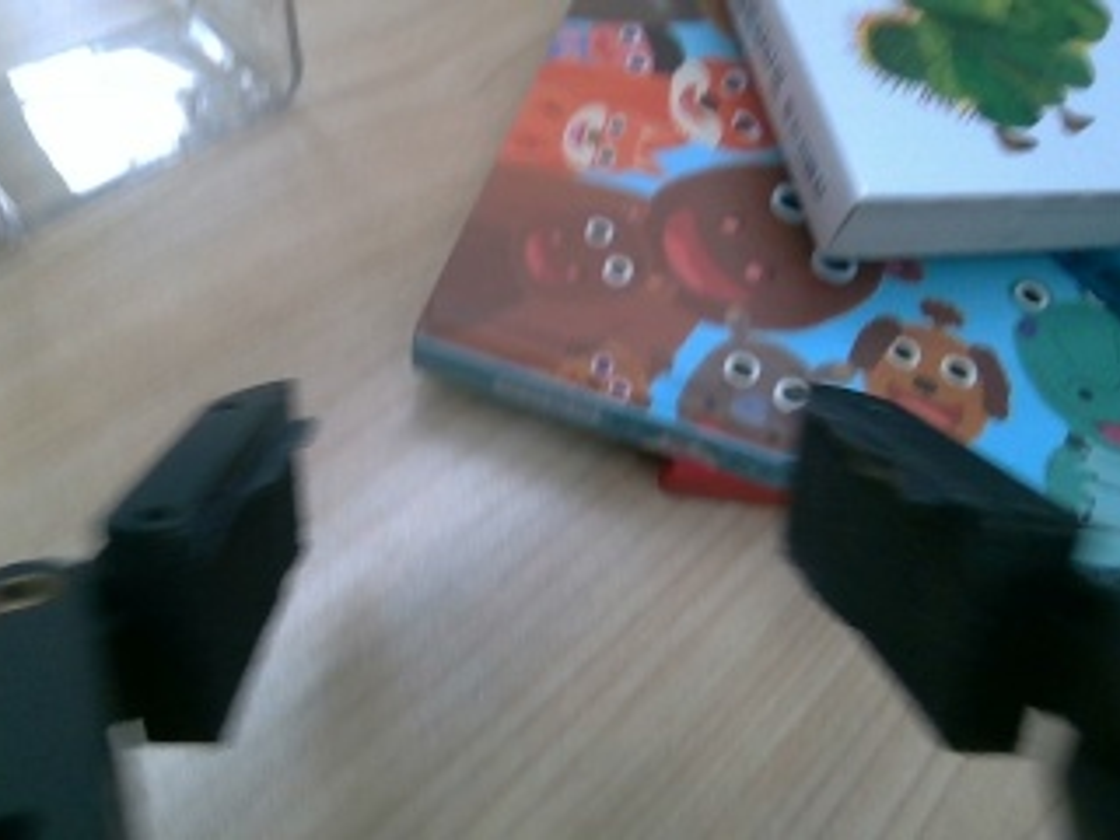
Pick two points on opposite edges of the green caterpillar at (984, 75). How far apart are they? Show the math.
Actual span ≈ 4.0 cm
Endpoints: (883, 75), (1093, 75)
Span in the image = 1093 - 883 = 210 px
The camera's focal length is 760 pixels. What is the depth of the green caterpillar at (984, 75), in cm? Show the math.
Depth = focal length * actual span / span in the image = 760 * 4.0 / 210 = 14.5 cm
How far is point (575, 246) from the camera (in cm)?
14.6
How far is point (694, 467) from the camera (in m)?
0.136
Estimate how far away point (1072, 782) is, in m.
0.061
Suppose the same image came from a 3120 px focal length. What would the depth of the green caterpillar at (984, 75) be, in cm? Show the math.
Depth = focal length * actual span / span in the image = 3120 * 4.0 / 210 = 59.4 cm
